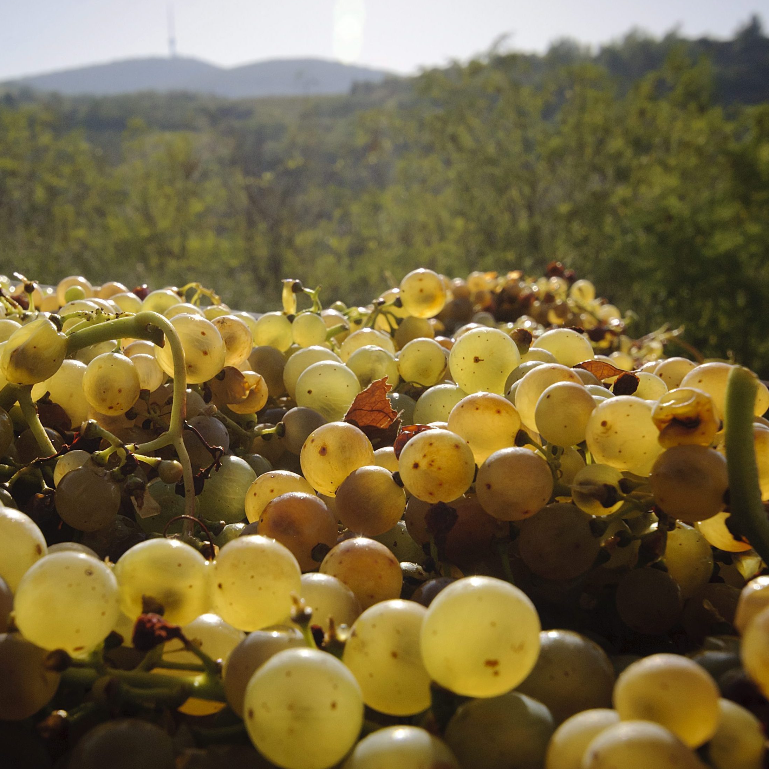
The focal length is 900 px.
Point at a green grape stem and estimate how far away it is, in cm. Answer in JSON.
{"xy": [176, 350], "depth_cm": 15.7}
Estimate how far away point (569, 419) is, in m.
0.15
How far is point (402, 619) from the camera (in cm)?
12.3
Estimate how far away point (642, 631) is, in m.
0.14
